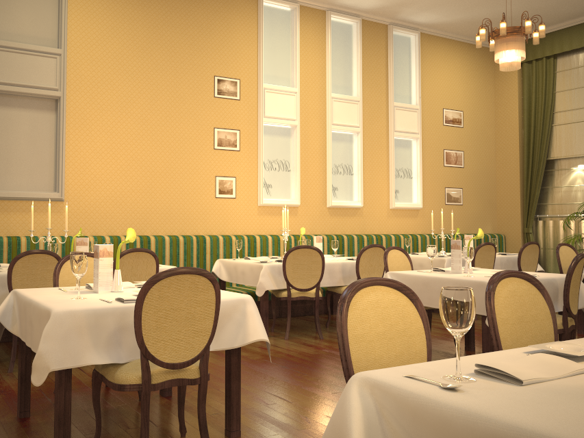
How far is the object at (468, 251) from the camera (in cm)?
506.1
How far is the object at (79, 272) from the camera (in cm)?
320.7
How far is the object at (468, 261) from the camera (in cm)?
472.7
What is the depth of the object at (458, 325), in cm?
153.0
